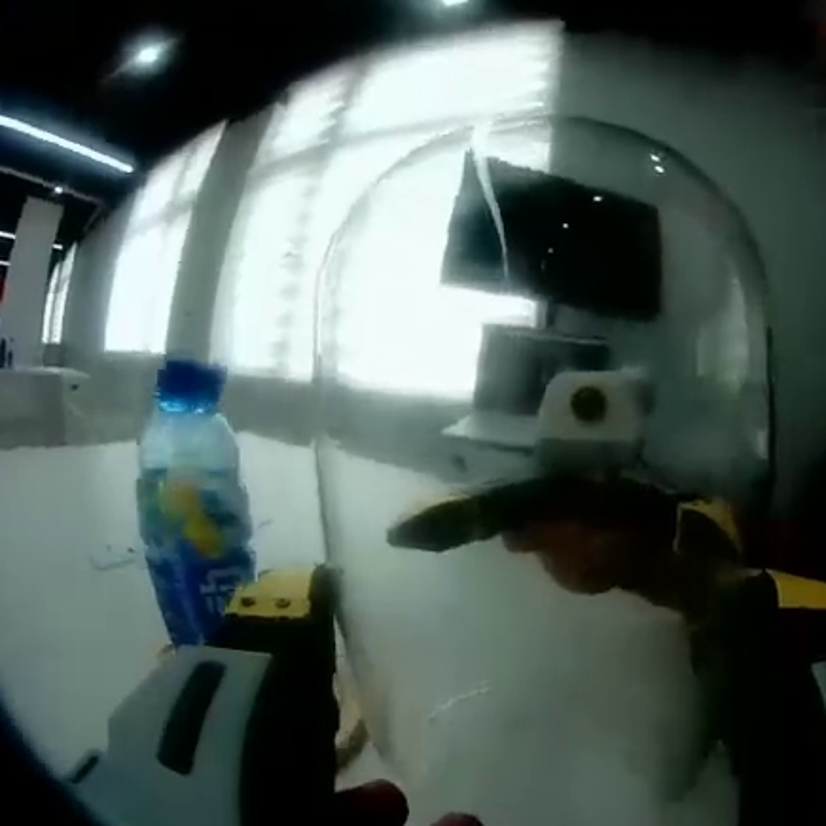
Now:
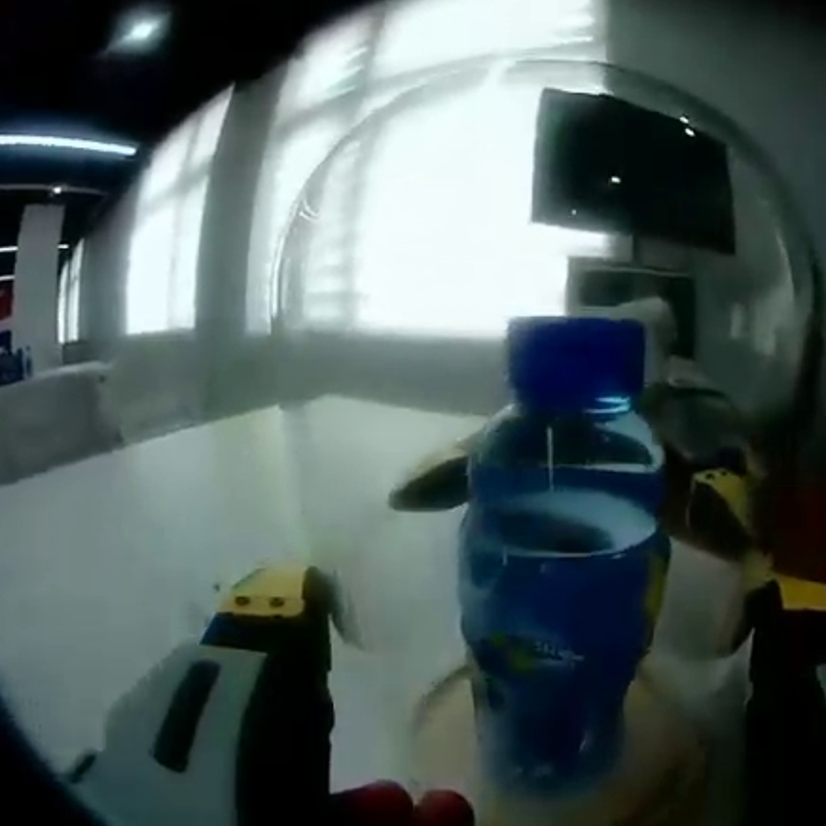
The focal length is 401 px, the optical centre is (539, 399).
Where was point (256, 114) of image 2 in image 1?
[240, 155]
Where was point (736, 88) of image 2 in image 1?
[672, 148]
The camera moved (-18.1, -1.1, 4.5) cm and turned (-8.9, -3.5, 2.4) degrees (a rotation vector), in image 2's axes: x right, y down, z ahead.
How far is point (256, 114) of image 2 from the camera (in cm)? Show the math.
In image 1: (240, 155)
Lens distortion: too large to triangulate
Depth by eye ≈ 157.8 cm
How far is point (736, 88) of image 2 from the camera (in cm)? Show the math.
In image 1: (672, 148)
Lens distortion: too large to triangulate
Depth by eye ≈ 95.1 cm
